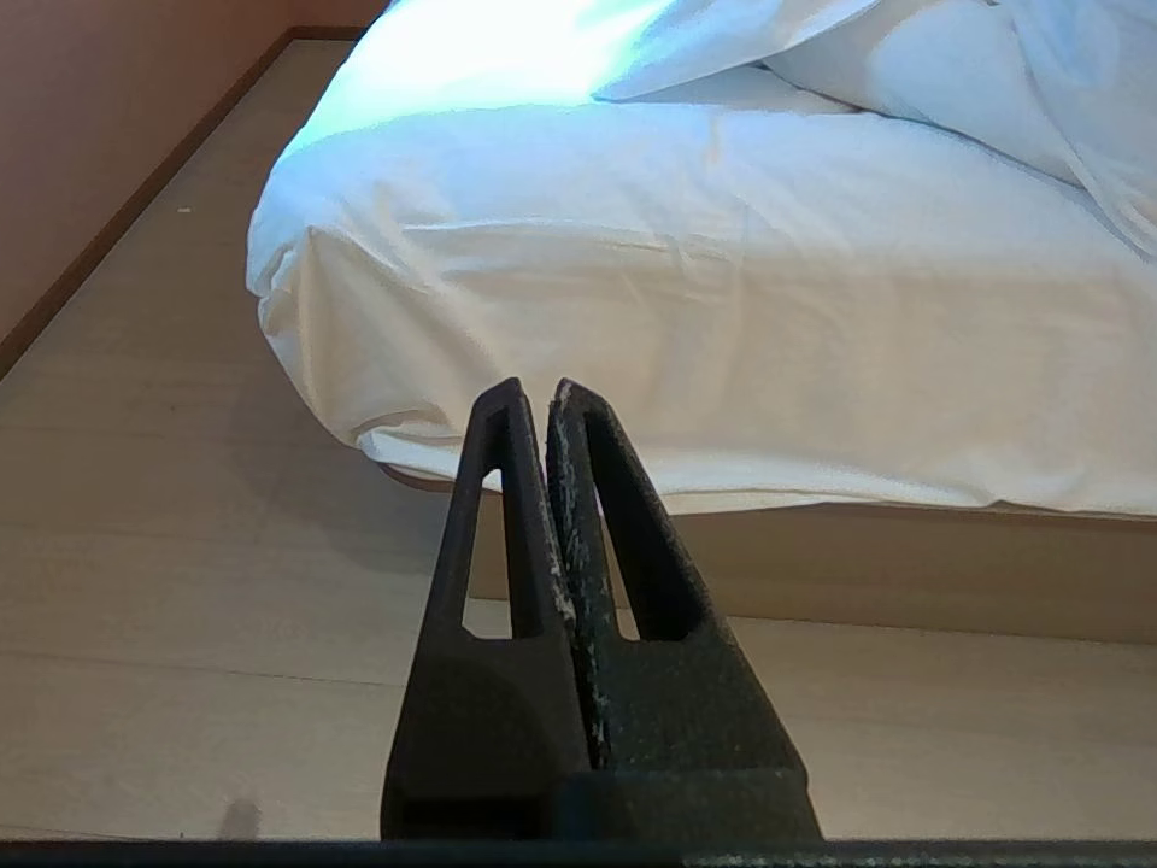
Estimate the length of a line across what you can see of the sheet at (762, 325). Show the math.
Real size ~ 38.1 cm
Endpoints: (729, 508), (804, 94)
Size in pixels = sqrt((804 - 729)**2 + (508 - 94)**2) = 421 px
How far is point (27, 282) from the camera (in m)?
1.402
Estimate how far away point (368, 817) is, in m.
0.803
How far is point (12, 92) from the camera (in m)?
1.332
